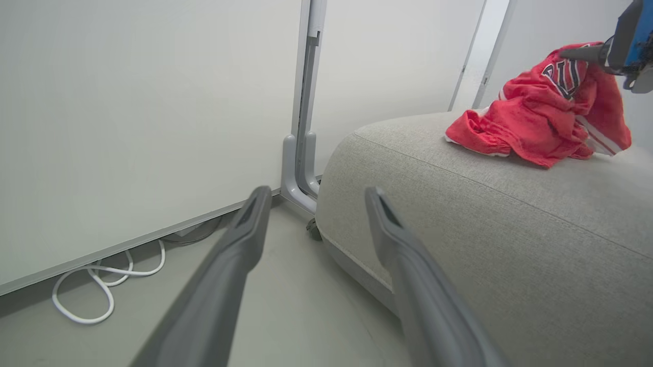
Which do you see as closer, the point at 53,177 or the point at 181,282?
the point at 53,177

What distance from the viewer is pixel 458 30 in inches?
43.43

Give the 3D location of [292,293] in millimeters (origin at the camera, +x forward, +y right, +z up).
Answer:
(517, -70, -247)

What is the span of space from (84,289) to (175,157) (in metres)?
0.31

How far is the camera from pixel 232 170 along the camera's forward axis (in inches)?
23.45

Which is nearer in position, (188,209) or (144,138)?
(144,138)

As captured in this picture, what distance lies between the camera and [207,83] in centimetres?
47.6

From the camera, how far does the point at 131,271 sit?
0.50 meters

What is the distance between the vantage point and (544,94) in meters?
0.32

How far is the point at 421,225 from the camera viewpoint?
0.35 metres

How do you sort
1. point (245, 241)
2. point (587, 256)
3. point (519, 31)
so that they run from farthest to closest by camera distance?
point (519, 31) → point (587, 256) → point (245, 241)

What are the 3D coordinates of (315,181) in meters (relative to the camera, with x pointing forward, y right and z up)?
(0.785, -0.033, -0.020)

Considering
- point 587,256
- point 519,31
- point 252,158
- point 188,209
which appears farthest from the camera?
point 519,31

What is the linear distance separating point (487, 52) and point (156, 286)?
60.40 inches

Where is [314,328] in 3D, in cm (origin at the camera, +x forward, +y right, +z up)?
(45.8, -2.2, -28.5)

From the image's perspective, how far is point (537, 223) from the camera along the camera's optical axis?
266 mm

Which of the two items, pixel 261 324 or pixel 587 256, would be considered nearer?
pixel 587 256

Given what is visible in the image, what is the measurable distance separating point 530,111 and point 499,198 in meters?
0.14

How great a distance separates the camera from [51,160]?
0.35 m

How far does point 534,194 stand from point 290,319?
43.9 centimetres

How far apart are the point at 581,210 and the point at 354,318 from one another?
39.9 cm

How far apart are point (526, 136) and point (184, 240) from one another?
70.5 centimetres

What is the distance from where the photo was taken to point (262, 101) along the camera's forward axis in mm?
579
